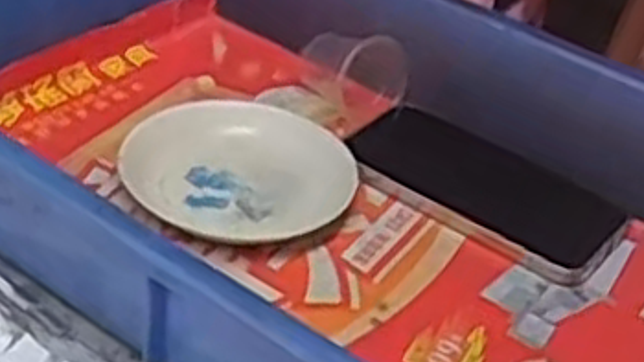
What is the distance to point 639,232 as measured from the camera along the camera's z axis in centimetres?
60.0

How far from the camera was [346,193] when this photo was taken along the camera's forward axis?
588mm

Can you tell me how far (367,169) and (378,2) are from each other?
4.36 inches

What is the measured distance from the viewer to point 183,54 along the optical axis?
2.315 ft

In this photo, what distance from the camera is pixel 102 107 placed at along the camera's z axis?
651mm

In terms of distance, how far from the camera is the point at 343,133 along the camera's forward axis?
2.116ft

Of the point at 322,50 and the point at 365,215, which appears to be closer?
the point at 365,215

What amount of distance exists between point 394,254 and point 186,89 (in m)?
0.167

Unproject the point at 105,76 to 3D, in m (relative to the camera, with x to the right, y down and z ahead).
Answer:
(-0.125, -0.061, 0.672)

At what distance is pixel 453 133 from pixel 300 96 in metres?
0.088

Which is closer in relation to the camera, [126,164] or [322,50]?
[126,164]

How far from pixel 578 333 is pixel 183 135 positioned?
220mm

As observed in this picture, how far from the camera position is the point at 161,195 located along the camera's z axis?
57.6 centimetres

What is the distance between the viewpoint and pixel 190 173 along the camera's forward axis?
597 millimetres

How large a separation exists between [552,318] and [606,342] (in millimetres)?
26

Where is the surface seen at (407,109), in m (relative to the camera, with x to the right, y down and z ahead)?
(0.047, -0.040, 0.657)

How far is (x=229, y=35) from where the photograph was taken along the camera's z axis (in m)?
0.714

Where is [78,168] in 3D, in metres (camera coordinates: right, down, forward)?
(-0.127, -0.007, 0.602)

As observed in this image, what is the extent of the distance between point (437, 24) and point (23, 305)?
0.907ft

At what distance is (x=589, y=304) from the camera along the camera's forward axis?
1.835 feet
